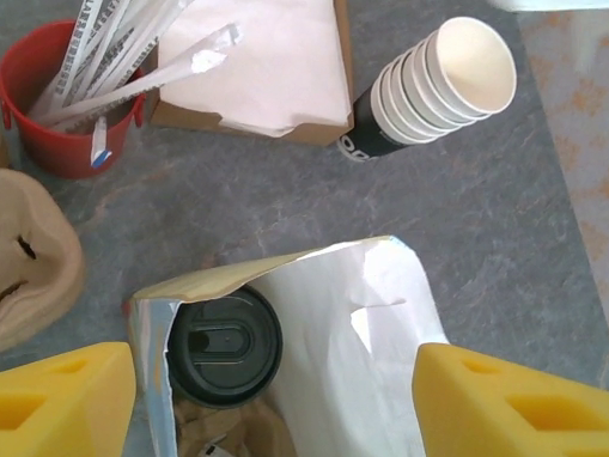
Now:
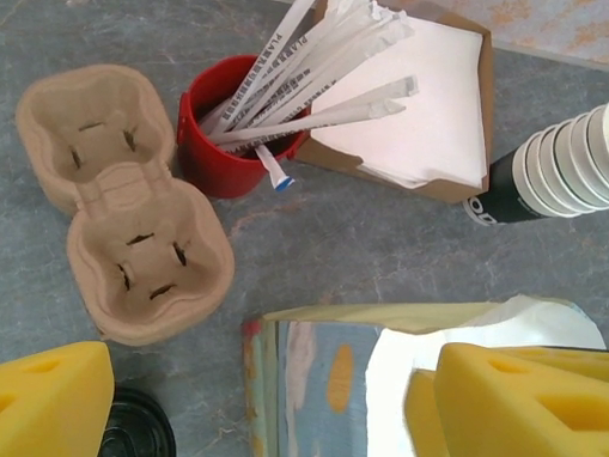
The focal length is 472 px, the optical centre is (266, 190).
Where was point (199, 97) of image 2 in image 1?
[17, 74]
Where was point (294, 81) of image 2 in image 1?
[121, 43]
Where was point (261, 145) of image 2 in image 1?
[100, 117]
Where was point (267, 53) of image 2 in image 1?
[84, 15]
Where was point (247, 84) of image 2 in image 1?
[72, 52]
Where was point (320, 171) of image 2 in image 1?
[184, 133]
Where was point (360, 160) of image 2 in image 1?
[219, 117]
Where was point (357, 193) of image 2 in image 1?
[227, 149]
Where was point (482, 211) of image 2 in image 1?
[354, 148]
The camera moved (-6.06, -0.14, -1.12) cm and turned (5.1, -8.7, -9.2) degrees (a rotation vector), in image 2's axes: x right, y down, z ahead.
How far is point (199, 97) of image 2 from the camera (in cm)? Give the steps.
In image 1: (17, 74)
Lens distortion: small
With the camera's turn undone = (17, 74) rotated by (-5.1, 8.7, 9.2) degrees = (122, 94)
Shift in x = 122 - 199 = -77 px
Pixels from centre = 122 - 266 = -144 px
Depth = (focal length × move right - pixels from centre × move ahead) / shift = (472 × (-6.06) - (-144) × (-1.12)) / (-77) = (-2860.32 - 161.28) / (-77) = -3021.6 / (-77) = 39.2 cm
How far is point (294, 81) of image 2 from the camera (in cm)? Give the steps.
In image 1: (121, 43)
Lens distortion: small
With the camera's turn undone = (121, 43) rotated by (-5.1, 8.7, 9.2) degrees = (219, 77)
Shift in x = 219 - 294 = -75 px
Pixels from centre = 219 - 266 = -47 px
Depth = (focal length × move right - pixels from centre × move ahead) / shift = (472 × (-6.06) - (-47) × (-1.12)) / (-75) = (-2860.32 - 52.64) / (-75) = -2912.96 / (-75) = 38.8 cm
